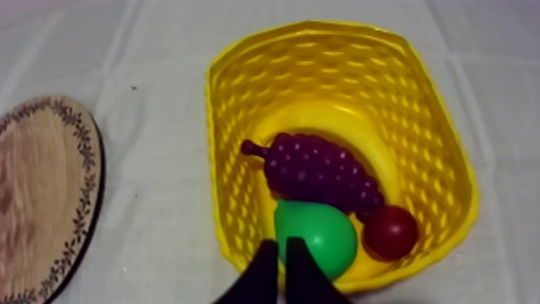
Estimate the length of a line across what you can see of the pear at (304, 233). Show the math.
Physical size ≈ 6.9 cm
Edges: (275, 223), (356, 252)
Size in pixels = √((356 − 275)² + (252 − 223)²) = 86 px
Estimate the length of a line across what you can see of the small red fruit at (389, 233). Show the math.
Physical size ≈ 4.6 cm
Edges: (365, 245), (416, 221)
Size in pixels = √((416 − 365)² + (245 − 221)²) = 56 px
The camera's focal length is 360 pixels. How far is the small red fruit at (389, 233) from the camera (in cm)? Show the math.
Depth = focal length × physical size / size in pixels = 360 × 4.6 / 56 = 29.6 cm
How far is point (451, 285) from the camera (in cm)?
28.5
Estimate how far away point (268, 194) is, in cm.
31.8
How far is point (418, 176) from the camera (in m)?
0.292
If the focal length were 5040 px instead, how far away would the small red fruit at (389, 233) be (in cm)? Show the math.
Depth = focal length × physical size / size in pixels = 5040 × 4.6 / 56 = 414.0 cm
